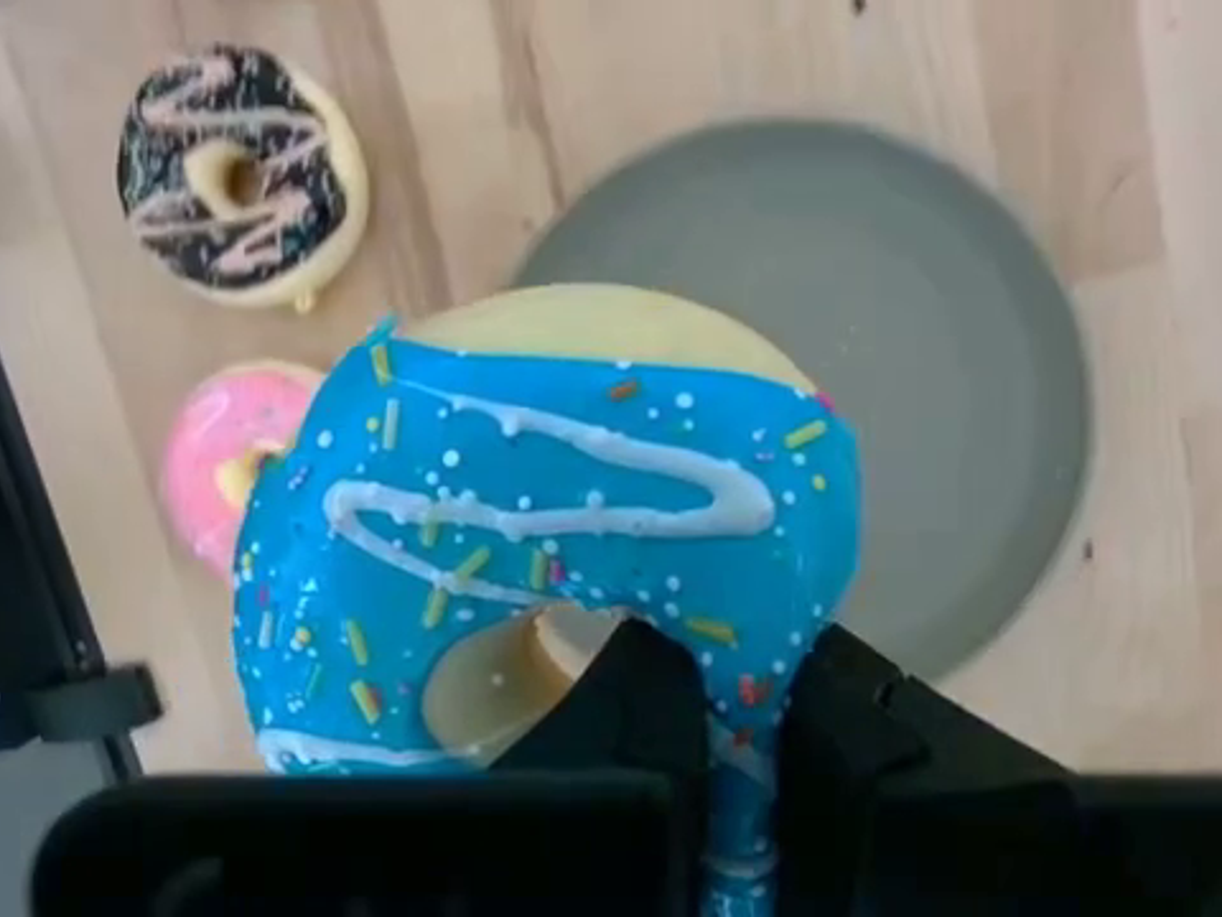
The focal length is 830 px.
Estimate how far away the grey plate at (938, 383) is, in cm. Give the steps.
True span ≈ 18.3 cm
Edge pixels: (663, 146), (1058, 551)
Apparent span = sqrt((1058 - 663)^2 + (551 - 146)^2) = 566 px
Distance = focal length * true span / apparent span = 830 * 18.3 / 566 = 26.8 cm
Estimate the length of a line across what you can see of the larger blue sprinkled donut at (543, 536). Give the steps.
True span ≈ 6.2 cm
Edge pixels: (239, 526), (804, 662)
Apparent span = sqrt((804 - 239)^2 + (662 - 526)^2) = 581 px
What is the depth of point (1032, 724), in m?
0.30
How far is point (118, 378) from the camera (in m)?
0.31
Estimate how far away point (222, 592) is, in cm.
32.4
